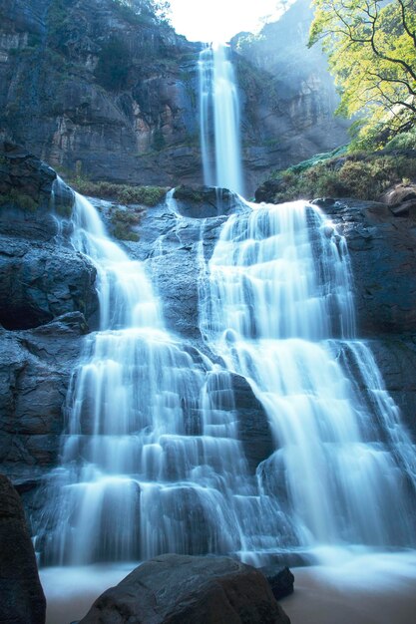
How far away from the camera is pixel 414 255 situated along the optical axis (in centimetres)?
1415

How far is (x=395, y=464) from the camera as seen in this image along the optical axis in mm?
9711

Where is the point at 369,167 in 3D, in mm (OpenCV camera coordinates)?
(6197, -5527, 18312)

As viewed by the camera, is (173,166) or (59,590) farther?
(173,166)

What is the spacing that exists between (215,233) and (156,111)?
55.7 ft

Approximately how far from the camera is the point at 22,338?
10.4m

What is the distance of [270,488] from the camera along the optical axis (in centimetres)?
863

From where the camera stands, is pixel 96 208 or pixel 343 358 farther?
pixel 96 208

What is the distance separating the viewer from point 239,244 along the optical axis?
667 inches

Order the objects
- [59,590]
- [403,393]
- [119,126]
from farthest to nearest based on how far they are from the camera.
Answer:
[119,126]
[403,393]
[59,590]

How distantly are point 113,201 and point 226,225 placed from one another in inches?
265

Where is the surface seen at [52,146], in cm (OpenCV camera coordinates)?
(-891, -951, 2734)

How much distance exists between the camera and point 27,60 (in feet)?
95.3

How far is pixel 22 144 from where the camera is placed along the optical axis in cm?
2692

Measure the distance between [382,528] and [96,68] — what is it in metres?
32.1

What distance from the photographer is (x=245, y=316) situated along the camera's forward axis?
566 inches

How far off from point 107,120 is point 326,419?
25045 mm

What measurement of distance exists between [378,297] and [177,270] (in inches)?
257

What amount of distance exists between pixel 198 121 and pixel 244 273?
64.5 ft

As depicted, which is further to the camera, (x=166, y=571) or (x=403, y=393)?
(x=403, y=393)

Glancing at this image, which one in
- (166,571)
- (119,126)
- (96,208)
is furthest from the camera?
(119,126)

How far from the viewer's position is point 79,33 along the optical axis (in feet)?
105

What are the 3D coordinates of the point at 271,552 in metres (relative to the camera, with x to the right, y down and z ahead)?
(0.96, 3.63, 7.19)
